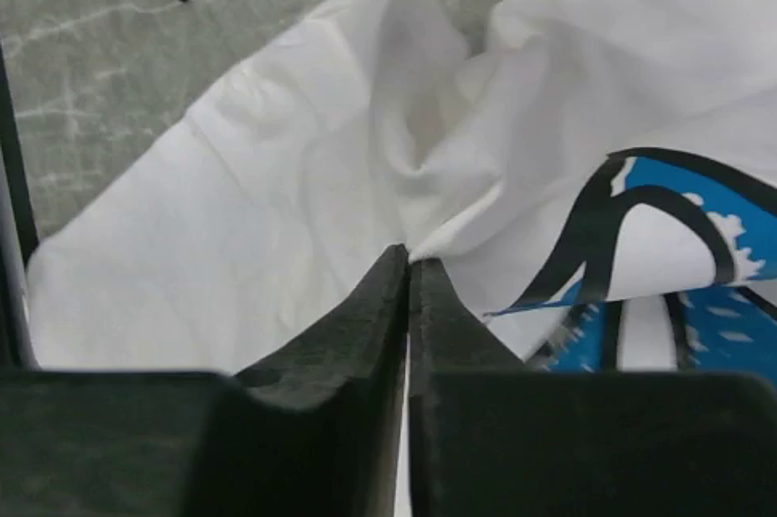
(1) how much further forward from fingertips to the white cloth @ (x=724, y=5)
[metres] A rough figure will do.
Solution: About 0.13 meters along the axis.
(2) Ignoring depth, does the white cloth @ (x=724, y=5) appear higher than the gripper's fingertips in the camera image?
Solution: Yes.
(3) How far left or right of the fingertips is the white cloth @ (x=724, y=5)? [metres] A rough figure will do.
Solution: 0.12 meters right to line up with the white cloth @ (x=724, y=5).
